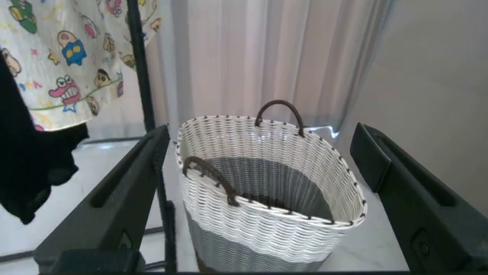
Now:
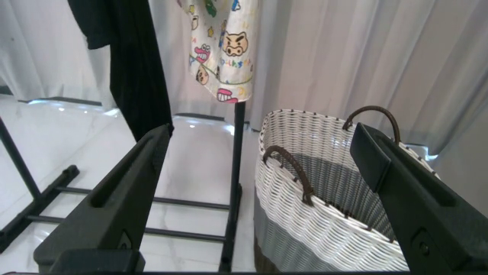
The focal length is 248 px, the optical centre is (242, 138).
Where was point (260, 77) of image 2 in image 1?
[170, 88]
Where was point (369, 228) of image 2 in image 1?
[290, 212]
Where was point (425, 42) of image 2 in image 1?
[310, 37]
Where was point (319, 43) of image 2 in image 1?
[221, 48]
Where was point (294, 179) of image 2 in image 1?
[217, 185]
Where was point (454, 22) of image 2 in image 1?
[326, 19]
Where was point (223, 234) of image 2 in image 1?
[162, 258]
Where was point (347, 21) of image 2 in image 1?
[242, 24]
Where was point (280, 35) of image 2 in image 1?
[182, 44]
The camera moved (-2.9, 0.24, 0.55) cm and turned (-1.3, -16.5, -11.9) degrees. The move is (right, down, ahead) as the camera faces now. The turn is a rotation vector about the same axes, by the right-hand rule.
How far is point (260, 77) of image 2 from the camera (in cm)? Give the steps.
In image 1: (170, 88)
Lens distortion: small
Corrected for the turn = (170, 88) rotated by (1.3, 16.5, 11.9) degrees = (255, 78)
Parallax in x = 255 - 260 = -5 px, too small to triangulate
Estimated depth ≈ 131.8 cm
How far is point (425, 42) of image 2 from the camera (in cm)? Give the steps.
In image 1: (310, 37)
Lens distortion: small
Corrected for the turn = (310, 37) rotated by (1.3, 16.5, 11.9) degrees = (421, 42)
Parallax in x = 421 - 425 = -4 px, too small to triangulate
Estimated depth ≈ 116.1 cm
